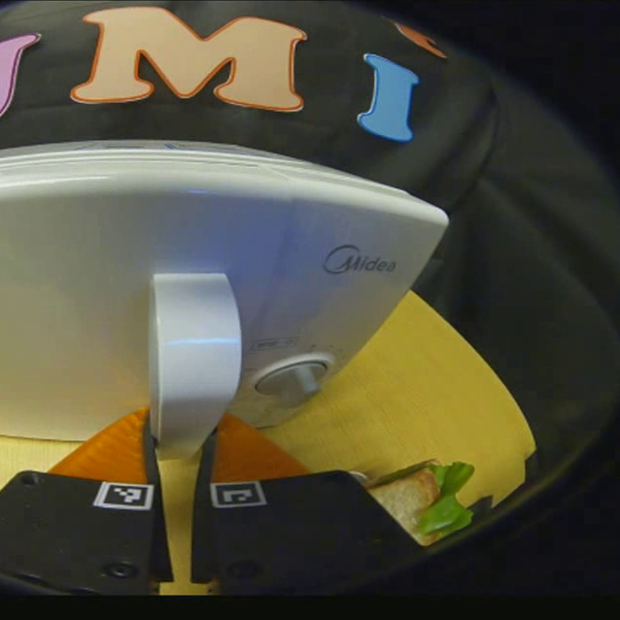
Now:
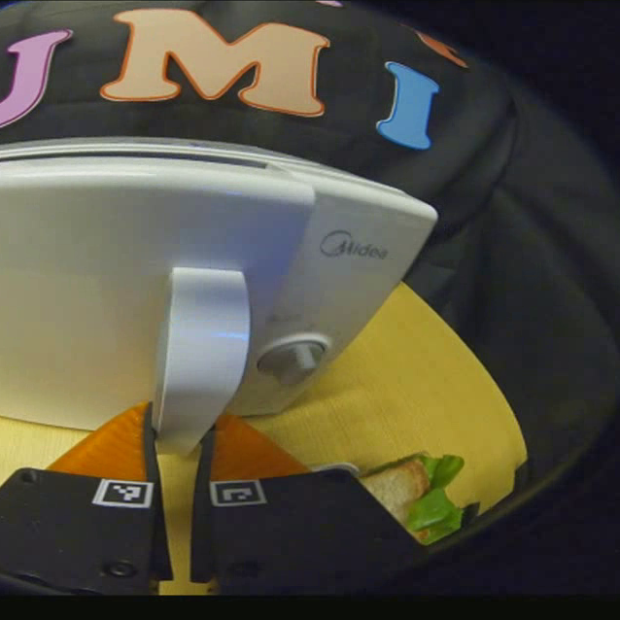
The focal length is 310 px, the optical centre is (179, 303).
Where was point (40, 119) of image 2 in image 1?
[10, 125]
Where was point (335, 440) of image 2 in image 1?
[342, 449]
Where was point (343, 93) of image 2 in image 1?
[322, 87]
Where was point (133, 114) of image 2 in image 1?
[106, 116]
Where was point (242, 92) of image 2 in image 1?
[218, 89]
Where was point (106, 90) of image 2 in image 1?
[77, 93]
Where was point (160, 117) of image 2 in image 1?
[134, 118]
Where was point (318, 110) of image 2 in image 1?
[297, 104]
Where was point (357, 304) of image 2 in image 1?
[366, 318]
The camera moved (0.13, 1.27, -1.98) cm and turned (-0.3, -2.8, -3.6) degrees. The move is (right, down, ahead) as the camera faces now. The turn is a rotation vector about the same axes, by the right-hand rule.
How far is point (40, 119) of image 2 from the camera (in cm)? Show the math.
In image 1: (10, 125)
Lens distortion: too large to triangulate
Depth by eye: about 38.7 cm
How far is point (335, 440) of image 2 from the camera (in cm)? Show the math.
In image 1: (342, 449)
Lens distortion: too large to triangulate
Depth by eye: about 23.7 cm
